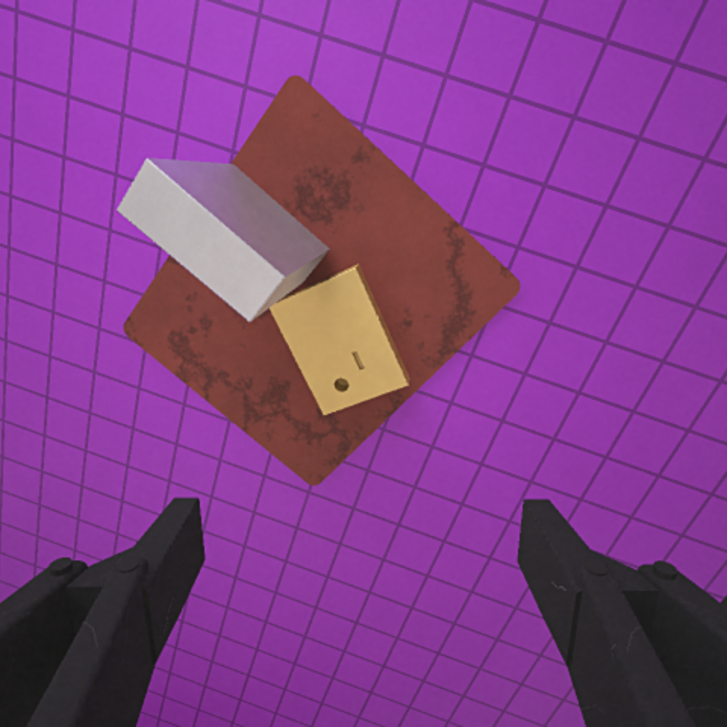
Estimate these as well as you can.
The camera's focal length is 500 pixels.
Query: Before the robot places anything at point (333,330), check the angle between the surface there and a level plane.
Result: roughly 0 deg
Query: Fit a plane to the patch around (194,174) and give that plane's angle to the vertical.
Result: roughly 0 deg
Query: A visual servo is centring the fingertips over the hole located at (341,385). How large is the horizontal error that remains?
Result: roughly 78mm
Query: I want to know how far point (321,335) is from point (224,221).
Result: roughly 137mm
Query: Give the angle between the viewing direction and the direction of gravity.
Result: roughly 22 deg
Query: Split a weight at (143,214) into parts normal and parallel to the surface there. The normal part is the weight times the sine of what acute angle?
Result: roughly 90 deg
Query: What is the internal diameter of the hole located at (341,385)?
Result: roughly 12mm
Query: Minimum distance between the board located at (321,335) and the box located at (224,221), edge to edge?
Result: roughly 5mm
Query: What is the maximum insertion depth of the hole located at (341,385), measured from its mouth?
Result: roughly 13mm
